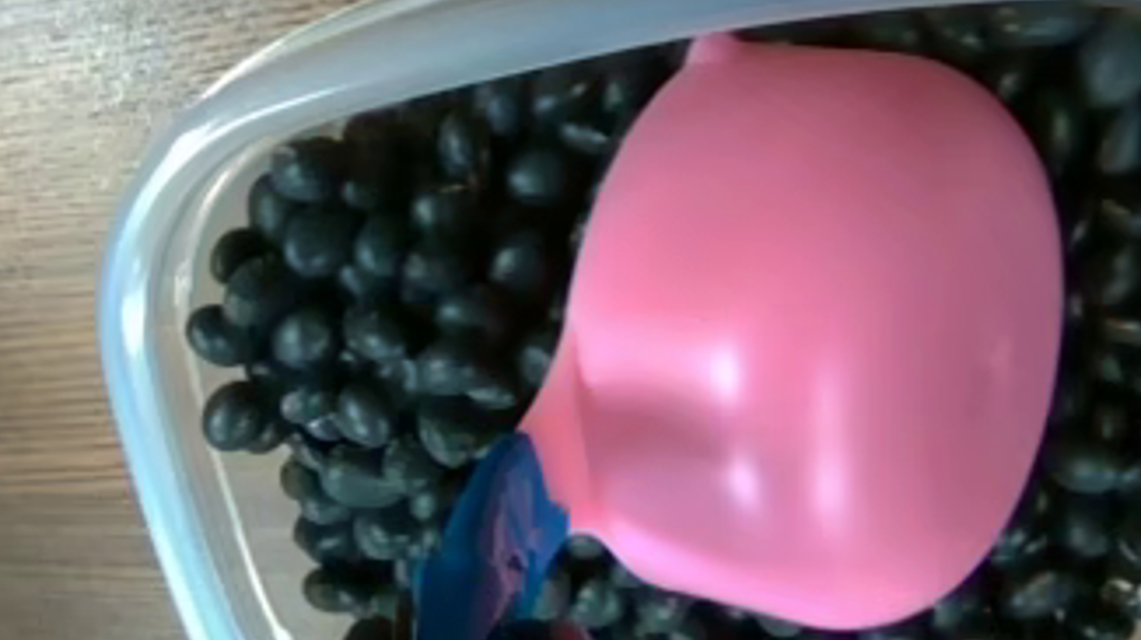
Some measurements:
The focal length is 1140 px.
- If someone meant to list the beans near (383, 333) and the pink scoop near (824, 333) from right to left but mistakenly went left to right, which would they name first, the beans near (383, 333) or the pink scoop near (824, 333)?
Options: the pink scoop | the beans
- the beans
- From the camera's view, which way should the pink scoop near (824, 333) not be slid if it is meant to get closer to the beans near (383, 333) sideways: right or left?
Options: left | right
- right
